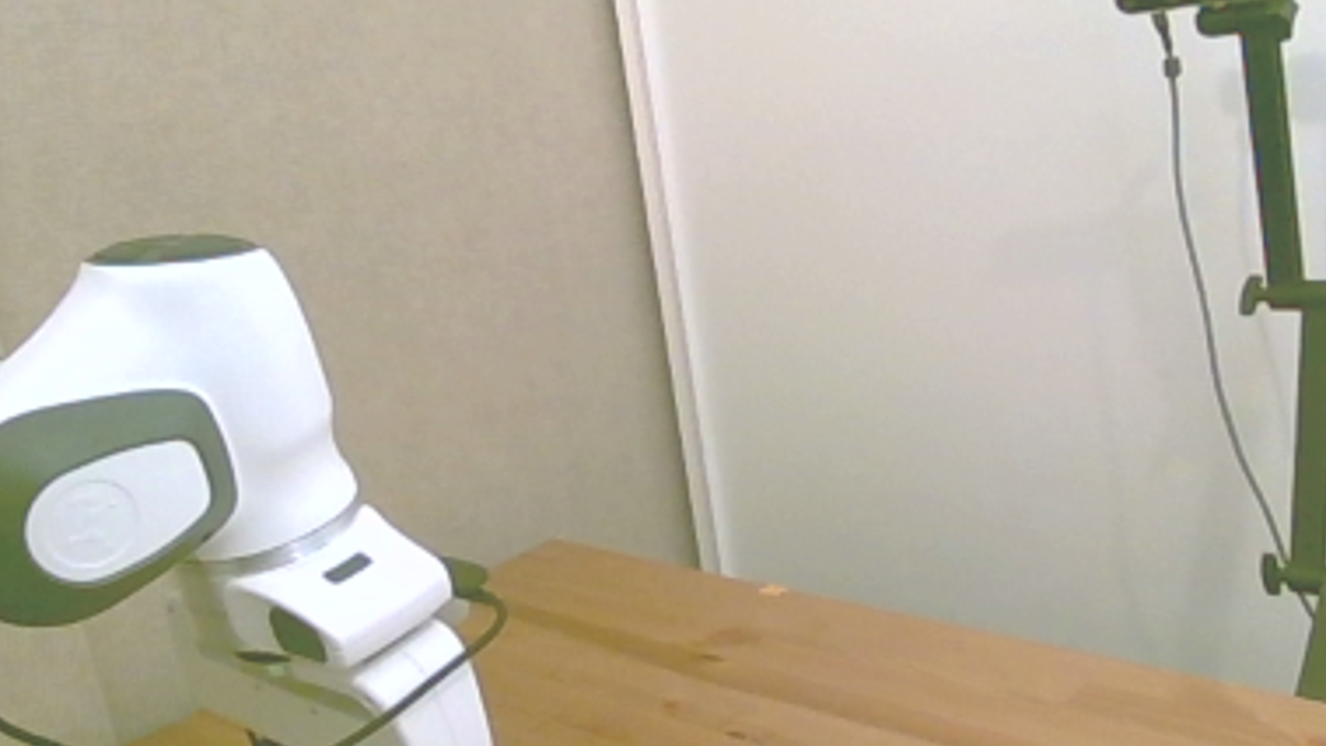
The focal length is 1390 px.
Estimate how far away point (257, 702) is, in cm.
67.7
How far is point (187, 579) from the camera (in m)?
0.610
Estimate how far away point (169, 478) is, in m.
0.536
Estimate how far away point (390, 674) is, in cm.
58.9
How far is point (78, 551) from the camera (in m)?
0.515
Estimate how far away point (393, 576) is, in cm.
60.6
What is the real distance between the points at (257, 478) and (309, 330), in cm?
6.8
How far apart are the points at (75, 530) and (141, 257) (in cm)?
11.6
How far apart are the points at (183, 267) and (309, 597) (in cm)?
14.7
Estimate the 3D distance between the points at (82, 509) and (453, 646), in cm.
16.6
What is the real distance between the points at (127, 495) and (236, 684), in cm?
19.1
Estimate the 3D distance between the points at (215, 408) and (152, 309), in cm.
4.6
